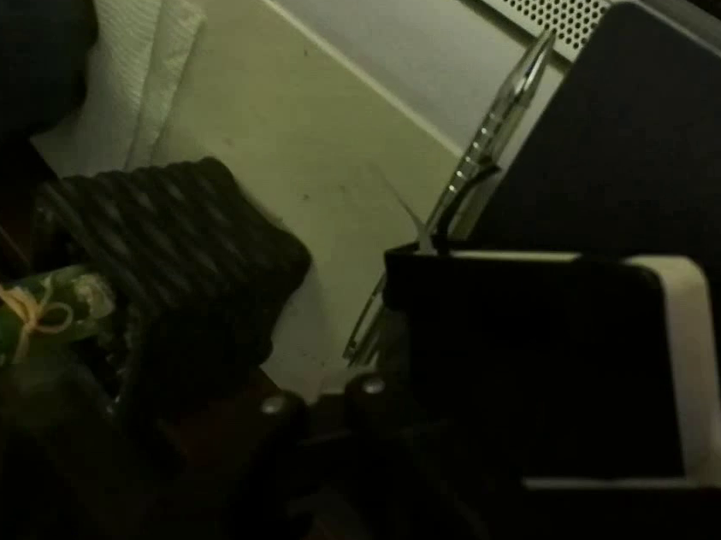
Prompt: Depth comparison between the spot at pixel (x=123, y=232) and the spot at pixel (x=58, y=440): which is farther?
Response: The spot at pixel (x=58, y=440).

Prompt: Where along the depth axis is the spot at pixel (x=517, y=168), counting from the camera, in cm?
Response: Approximately 16.8 centimeters.

Prompt: Camera-to-spot at pixel (x=647, y=23) range, in cm?
Response: Approximately 13.8 centimeters.

Prompt: How far does the spot at pixel (x=552, y=25) lie from the point of view of this shot, in cm?
Response: Approximately 16.5 centimeters.

Prompt: Is the camera closer to the spot at pixel (x=74, y=8) than to the spot at pixel (x=419, y=100)?
Response: Nope.

Prompt: Please compute the straight-line distance between the spot at pixel (x=419, y=100) and the spot at pixel (x=517, y=168). (Unit: cm)
Response: Approximately 4.7 centimeters.

Prompt: What is the direct line distance between the spot at pixel (x=647, y=23) and the spot at pixel (x=74, y=8), in cm?
Response: Approximately 23.3 centimeters.

